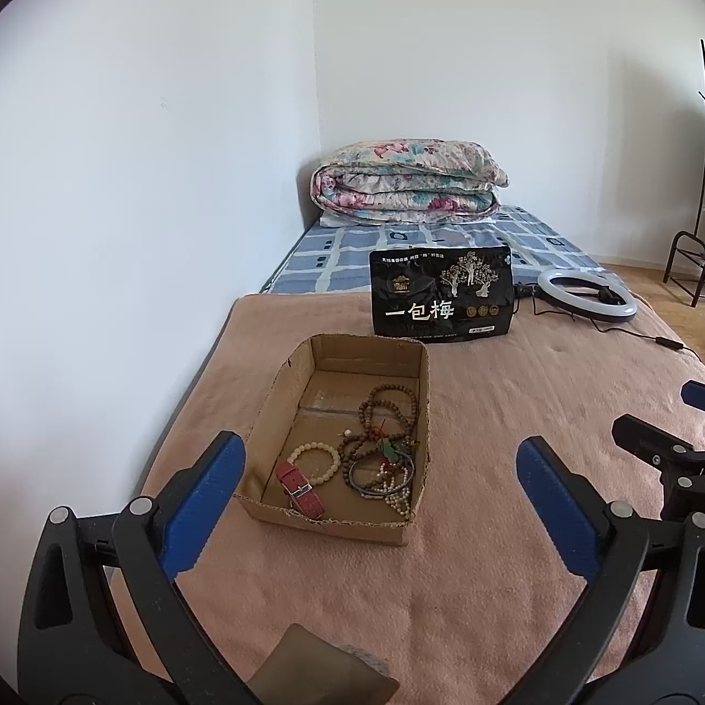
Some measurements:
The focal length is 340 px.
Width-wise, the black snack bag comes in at 0.150 metres.
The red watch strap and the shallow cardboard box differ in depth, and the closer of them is the red watch strap.
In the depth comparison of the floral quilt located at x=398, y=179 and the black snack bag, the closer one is the black snack bag.
